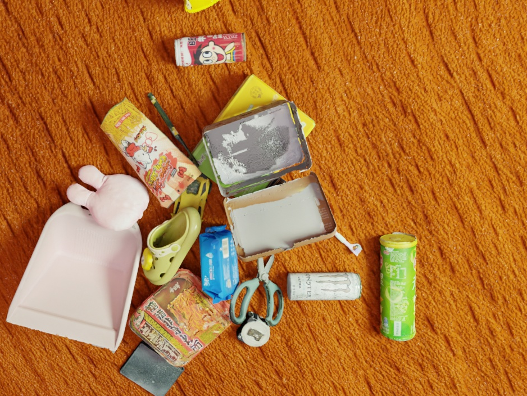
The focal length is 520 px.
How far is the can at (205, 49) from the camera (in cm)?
98.1
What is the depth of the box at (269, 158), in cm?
92.8
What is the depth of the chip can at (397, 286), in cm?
106.8
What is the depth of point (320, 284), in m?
1.05
